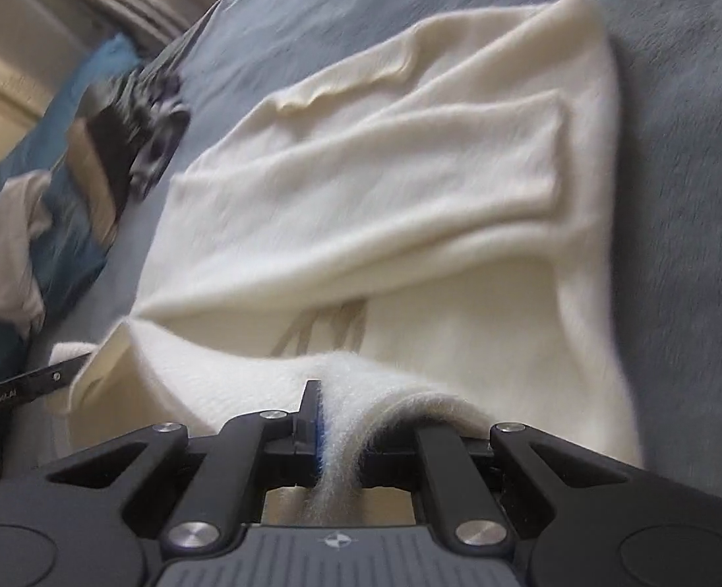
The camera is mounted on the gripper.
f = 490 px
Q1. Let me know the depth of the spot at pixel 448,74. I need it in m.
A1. 0.315 m

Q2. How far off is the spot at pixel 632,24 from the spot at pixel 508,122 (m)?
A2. 0.125 m

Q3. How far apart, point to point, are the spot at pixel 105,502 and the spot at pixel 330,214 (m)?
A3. 0.292 m

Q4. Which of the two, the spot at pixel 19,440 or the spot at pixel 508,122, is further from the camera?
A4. the spot at pixel 19,440

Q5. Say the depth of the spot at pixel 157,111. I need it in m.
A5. 0.738 m

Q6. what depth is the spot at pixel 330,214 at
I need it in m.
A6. 0.339 m

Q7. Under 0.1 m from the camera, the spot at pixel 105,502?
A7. yes

